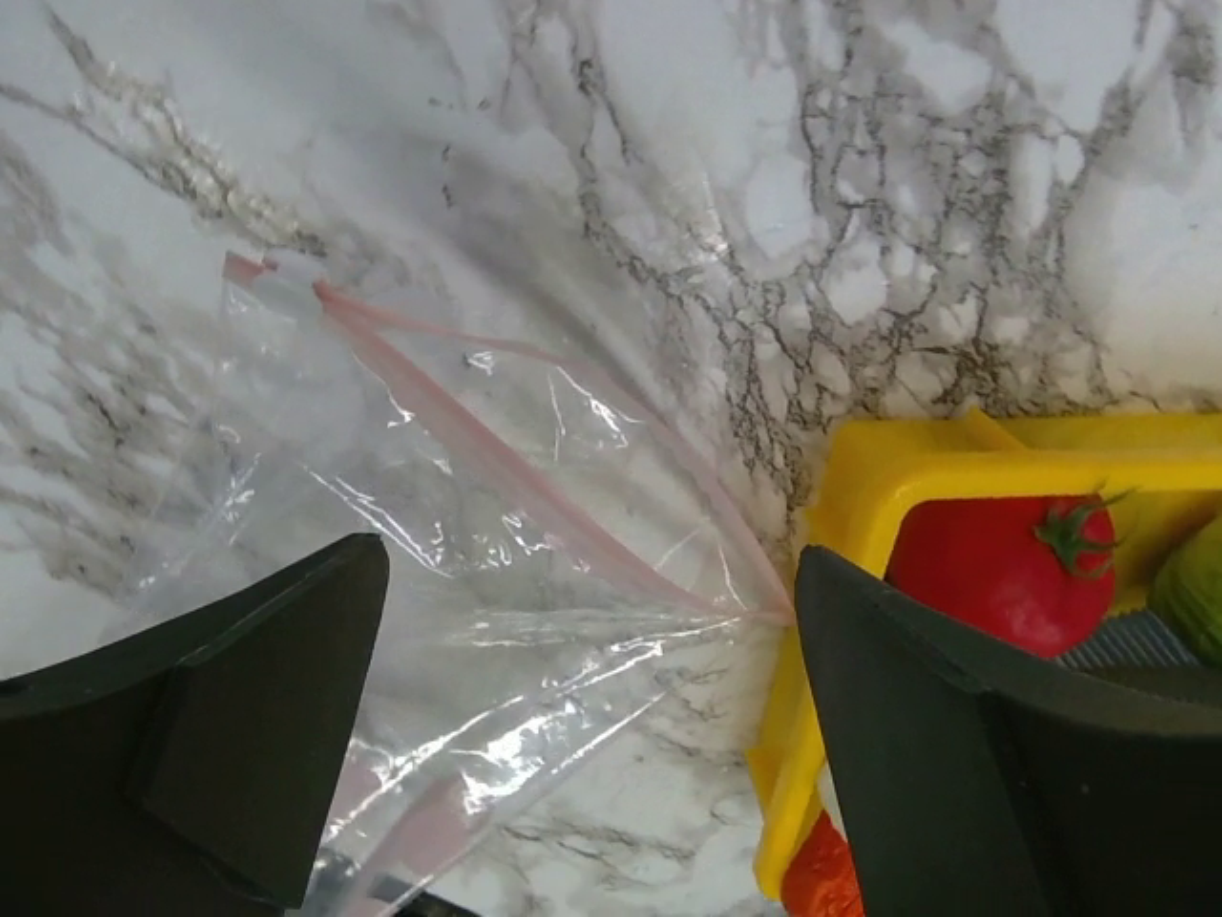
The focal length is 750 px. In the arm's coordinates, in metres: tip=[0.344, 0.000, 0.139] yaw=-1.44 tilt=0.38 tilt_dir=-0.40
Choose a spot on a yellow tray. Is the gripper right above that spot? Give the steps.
Yellow tray: pixel (888, 467)
Going straight down, the gripper lands at: (525, 338)
Error right in the image ~ 0.110 m
Error up in the image ~ -0.033 m
Image right, in the arm's axes = (cos(yaw), sin(yaw)) = (cos(-1.44), sin(-1.44)) = (0.130, -0.991)
Image up, in the arm's axes = (-sin(yaw), cos(yaw)) = (0.991, 0.130)
Move = error right * image right + error up * image up = 0.110 * (0.130, -0.991) + (-0.033) * (0.991, 0.130) = (-0.018, -0.113) m
New position = tip + move = (0.344, 0.000) + (-0.018, -0.113) = (0.326, -0.113) m
Distance to move = sqrt((-0.018)**2 + (-0.113)**2) = 0.114 m
Lined up (within 0.02 m)? 0.114 >= 0.02, so no
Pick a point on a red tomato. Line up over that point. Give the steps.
Red tomato: pixel (1016, 568)
Going straight down, the gripper lands at: (525, 338)
Error right in the image ~ 0.154 m
Error up in the image ~ -0.068 m
Image right, in the arm's axes = (cos(yaw), sin(yaw)) = (cos(-1.44), sin(-1.44)) = (0.130, -0.991)
Image up, in the arm's axes = (-sin(yaw), cos(yaw)) = (0.991, 0.130)
Move = error right * image right + error up * image up = 0.154 * (0.130, -0.991) + (-0.068) * (0.991, 0.130) = (-0.047, -0.161) m
New position = tip + move = (0.344, 0.000) + (-0.047, -0.161) = (0.297, -0.161) m
Distance to move = sqrt((-0.047)**2 + (-0.161)**2) = 0.168 m
Lined up already (within 0.02 m)? 0.168 >= 0.02, so no
